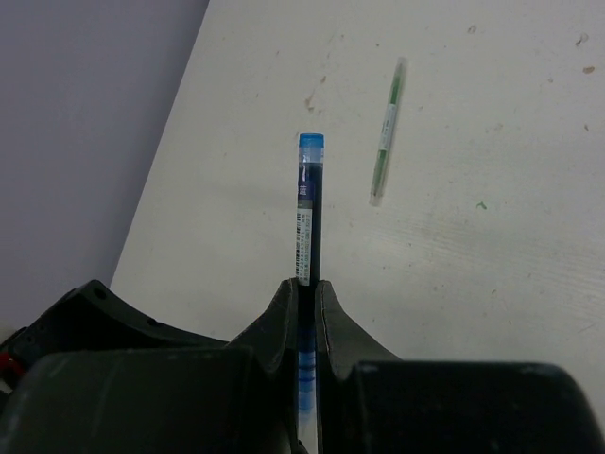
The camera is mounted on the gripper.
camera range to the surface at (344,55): 42.2 centimeters.
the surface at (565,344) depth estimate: 24.7 centimeters.
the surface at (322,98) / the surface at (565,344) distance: 33.0 centimeters.
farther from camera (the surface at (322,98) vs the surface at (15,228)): The surface at (15,228).
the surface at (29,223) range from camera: 52.9 centimeters.
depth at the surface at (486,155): 30.6 centimeters.
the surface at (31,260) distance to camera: 54.1 centimeters.
